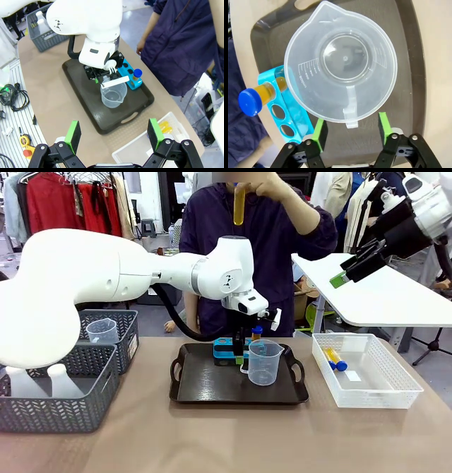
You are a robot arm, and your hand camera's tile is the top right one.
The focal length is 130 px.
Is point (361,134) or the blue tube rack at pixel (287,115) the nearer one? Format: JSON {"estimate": "blue tube rack at pixel (287,115)"}
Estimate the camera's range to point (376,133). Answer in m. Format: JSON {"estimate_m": 0.25}
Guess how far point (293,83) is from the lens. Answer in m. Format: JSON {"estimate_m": 0.11}
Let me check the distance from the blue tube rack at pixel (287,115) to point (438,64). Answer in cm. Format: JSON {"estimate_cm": 29}
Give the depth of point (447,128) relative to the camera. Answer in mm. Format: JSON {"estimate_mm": 241}
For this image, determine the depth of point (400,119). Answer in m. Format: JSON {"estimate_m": 0.24}
